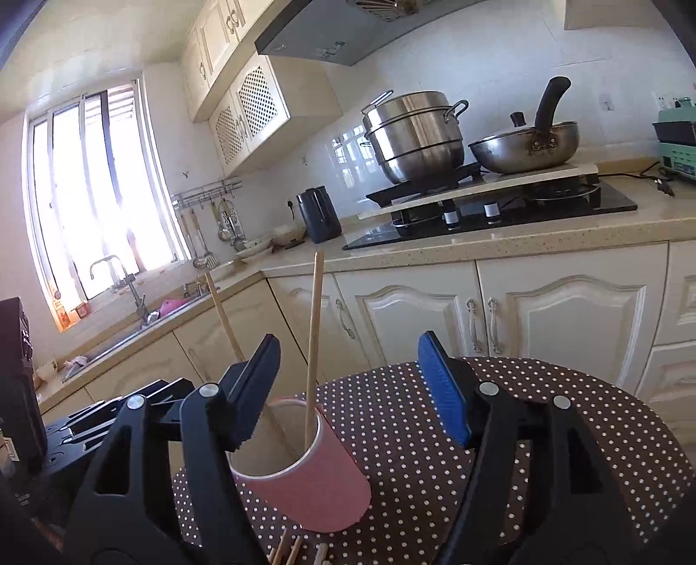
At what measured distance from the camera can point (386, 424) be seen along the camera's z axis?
0.260 m

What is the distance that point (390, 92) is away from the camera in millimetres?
725

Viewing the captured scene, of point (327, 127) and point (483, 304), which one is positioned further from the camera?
point (327, 127)

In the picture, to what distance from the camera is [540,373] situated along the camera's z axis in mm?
228

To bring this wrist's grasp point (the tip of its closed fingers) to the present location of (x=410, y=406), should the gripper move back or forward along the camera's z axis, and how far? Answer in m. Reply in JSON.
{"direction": "forward", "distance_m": 0.146}

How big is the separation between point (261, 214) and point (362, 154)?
78.1 centimetres

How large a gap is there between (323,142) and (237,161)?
19.24 inches

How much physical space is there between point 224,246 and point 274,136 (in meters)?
0.719

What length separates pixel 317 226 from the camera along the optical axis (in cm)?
112.1

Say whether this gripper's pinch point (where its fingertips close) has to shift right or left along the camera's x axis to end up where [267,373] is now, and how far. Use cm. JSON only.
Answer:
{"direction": "left", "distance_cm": 3.4}

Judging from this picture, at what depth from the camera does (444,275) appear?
1.755 feet

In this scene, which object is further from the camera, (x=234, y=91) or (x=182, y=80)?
(x=182, y=80)

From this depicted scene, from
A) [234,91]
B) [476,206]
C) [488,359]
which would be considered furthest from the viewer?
[234,91]

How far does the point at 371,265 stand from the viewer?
0.648 m

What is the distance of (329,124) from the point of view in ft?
4.030

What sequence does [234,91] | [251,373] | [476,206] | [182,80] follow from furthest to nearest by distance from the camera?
[182,80]
[234,91]
[476,206]
[251,373]

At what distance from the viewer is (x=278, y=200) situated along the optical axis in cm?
171.6

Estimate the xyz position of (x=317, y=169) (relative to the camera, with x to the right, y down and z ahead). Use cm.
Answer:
(-18.5, -55.5, 143.3)

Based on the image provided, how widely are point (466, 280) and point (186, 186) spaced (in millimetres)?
1512

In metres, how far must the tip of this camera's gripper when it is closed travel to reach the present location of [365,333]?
0.687

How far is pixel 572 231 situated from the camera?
32.1 cm

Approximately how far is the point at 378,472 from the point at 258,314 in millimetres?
900

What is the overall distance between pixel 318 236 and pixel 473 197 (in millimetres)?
694

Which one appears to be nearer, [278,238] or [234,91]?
[234,91]

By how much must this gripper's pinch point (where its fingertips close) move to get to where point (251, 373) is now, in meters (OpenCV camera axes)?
(-0.038, 0.002, -0.041)

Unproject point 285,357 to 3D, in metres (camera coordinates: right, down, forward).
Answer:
(-0.279, 0.383, 1.083)

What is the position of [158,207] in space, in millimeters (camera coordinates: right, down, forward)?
(-1119, -355, 1244)
